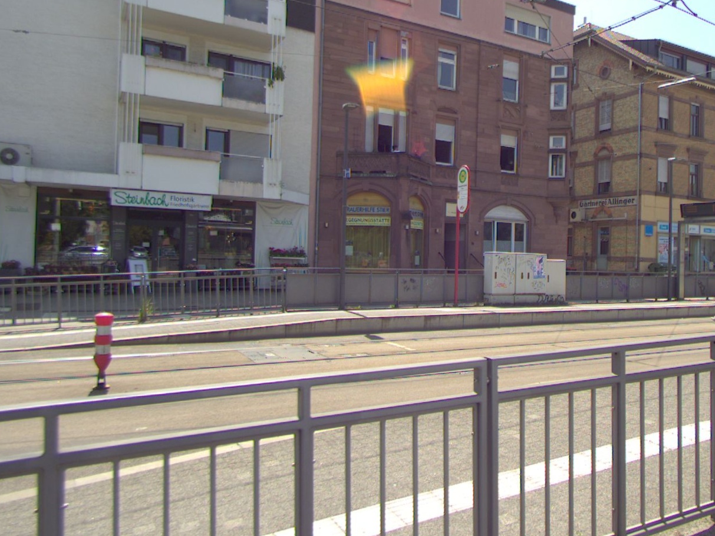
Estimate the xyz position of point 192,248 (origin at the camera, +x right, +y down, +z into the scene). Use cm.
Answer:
(-592, -71, 2209)

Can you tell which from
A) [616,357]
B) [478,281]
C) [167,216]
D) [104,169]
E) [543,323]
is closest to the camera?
[616,357]

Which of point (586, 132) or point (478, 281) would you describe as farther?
point (586, 132)

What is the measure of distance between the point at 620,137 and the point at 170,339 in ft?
102

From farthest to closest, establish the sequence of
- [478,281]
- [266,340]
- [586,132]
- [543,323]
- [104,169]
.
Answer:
1. [586,132]
2. [104,169]
3. [478,281]
4. [543,323]
5. [266,340]

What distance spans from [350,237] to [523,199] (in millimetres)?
9560

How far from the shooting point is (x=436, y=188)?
85.9ft

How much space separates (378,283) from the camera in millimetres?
14424

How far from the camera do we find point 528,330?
11746mm

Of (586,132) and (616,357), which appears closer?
(616,357)

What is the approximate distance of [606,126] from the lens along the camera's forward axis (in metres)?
37.9

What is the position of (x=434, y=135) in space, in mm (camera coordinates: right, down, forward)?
(4035, -6628, 29628)

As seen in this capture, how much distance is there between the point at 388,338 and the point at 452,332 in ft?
5.39

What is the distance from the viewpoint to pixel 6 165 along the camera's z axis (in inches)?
719

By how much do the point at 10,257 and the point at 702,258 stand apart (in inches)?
1464

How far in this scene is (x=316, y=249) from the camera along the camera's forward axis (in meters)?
24.1

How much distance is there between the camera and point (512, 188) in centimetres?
2789

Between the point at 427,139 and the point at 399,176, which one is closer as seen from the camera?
the point at 399,176

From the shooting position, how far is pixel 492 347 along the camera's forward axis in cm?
947

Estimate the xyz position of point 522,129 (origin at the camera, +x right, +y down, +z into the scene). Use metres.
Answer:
(8.26, -6.64, 28.07)

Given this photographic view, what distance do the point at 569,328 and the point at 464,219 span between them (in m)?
15.3

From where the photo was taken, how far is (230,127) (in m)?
22.6

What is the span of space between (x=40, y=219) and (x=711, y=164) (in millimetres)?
36898
